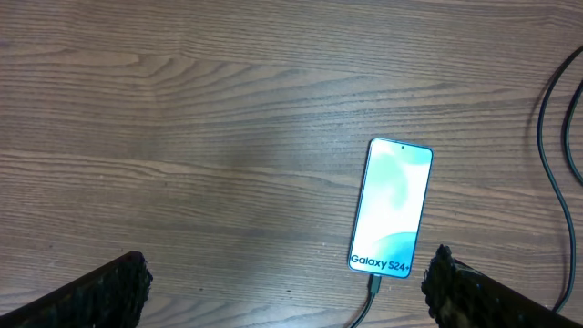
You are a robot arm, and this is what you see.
the spot at [137, 21] minus the spot at [478, 305] depth (millimeters) = 268
sensor-to-spot at [320, 207] distance (millimeters) = 353
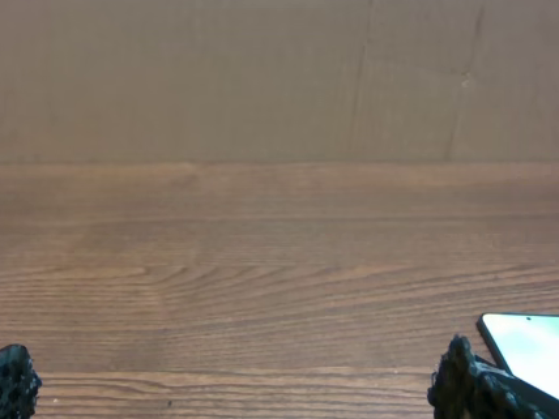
the spot at [396, 273] minus the spot at [63, 307] depth (millimeters) = 62
sensor-to-spot at [16, 360] distance (millimeters) = 83
